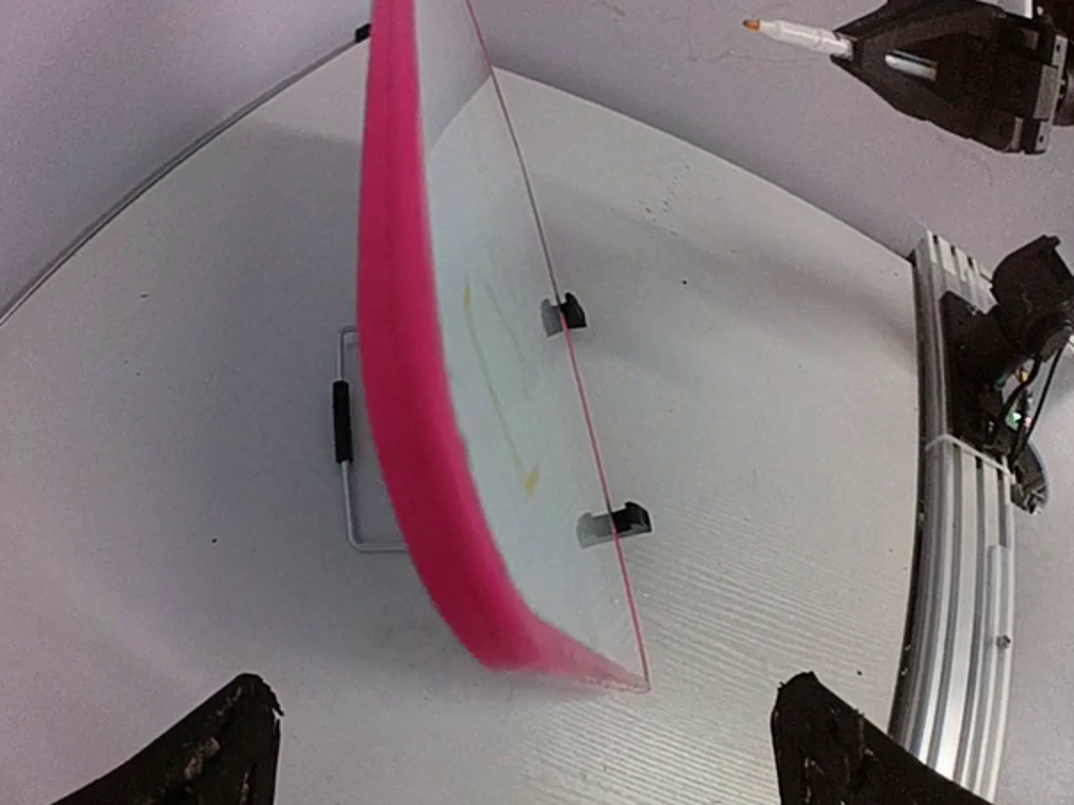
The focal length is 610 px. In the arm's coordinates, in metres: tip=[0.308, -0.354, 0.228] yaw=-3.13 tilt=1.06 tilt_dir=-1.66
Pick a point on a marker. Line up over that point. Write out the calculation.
Marker: pixel (820, 41)
Spot straight below the gripper: (453, 752)
Gap right in the image ~ 0.103 m
Gap up in the image ~ 0.210 m
Image right, in the arm's axes = (cos(yaw), sin(yaw)) = (cos(-3.13), sin(-3.13)) = (-1.000, -0.012)
Image up, in the arm's axes = (-sin(yaw), cos(yaw)) = (0.012, -1.000)
Move = gap right * image right + gap up * image up = 0.103 * (-1.000, -0.012) + 0.210 * (0.012, -1.000) = (-0.100, -0.211) m
New position = tip + move = (0.308, -0.354) + (-0.100, -0.211) = (0.208, -0.565) m
Distance to move = sqrt((-0.100)**2 + (-0.211)**2) = 0.233 m
Already lined up (within 0.02 m)? 0.233 >= 0.02, so no
